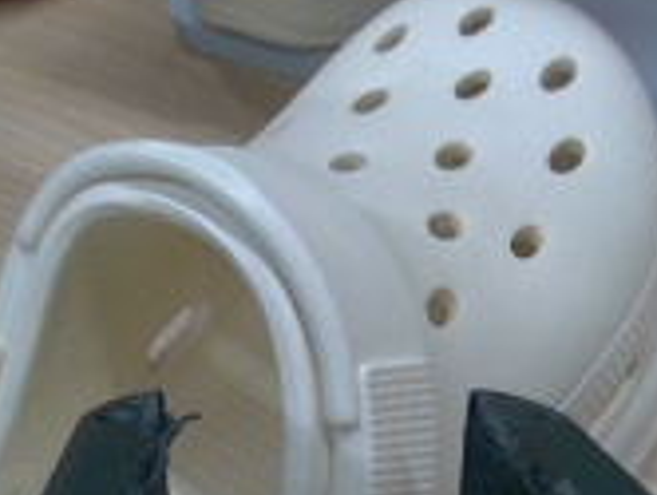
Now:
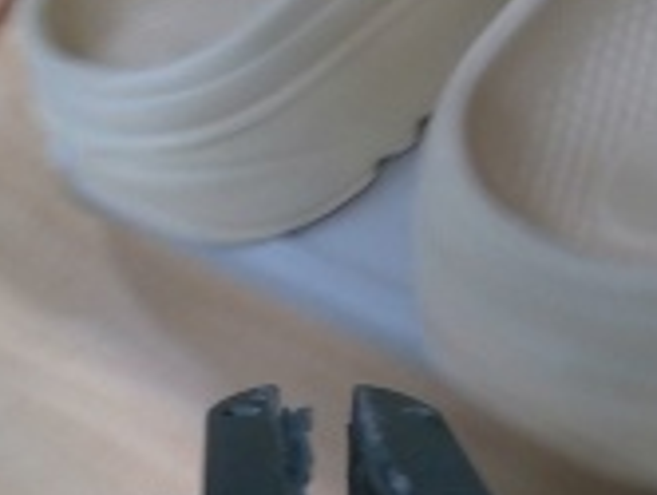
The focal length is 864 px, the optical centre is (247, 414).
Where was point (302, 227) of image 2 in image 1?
hidden
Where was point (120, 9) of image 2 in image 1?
out of view
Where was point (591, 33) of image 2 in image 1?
out of view
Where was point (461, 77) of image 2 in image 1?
out of view
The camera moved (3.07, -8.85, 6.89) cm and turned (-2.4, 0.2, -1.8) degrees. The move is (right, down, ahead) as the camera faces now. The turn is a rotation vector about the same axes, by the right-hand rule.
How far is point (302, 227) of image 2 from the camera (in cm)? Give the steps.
Same point in image 1: hidden, so can't triangulate
Estimated depth ≈ 20.7 cm
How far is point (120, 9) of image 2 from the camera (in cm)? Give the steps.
Same point in image 1: out of view, so can't triangulate
Estimated depth ≈ 20.6 cm
